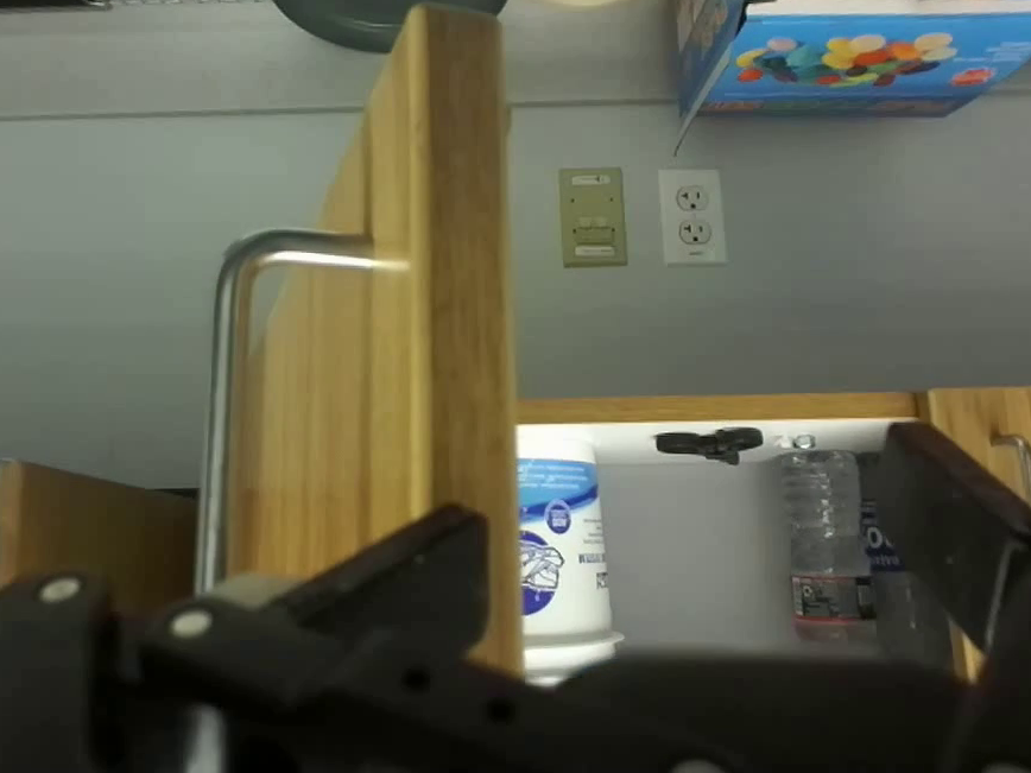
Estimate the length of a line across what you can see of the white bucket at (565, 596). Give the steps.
Actual size ≈ 14.5 cm
Opposite edges: (549, 430), (569, 637)
Size in pixels = √((569 − 549)² + (637 − 430)²) = 208 px
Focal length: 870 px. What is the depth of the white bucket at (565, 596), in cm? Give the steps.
Distance = focal length × actual size ÷ size in pixels = 870 × 14.5 ÷ 208 = 60.6 cm
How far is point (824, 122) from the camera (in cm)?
100.5
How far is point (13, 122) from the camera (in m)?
1.031
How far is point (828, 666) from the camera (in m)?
0.095
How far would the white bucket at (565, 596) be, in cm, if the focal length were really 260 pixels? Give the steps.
Distance = focal length × actual size ÷ size in pixels = 260 × 14.5 ÷ 208 = 18.1 cm
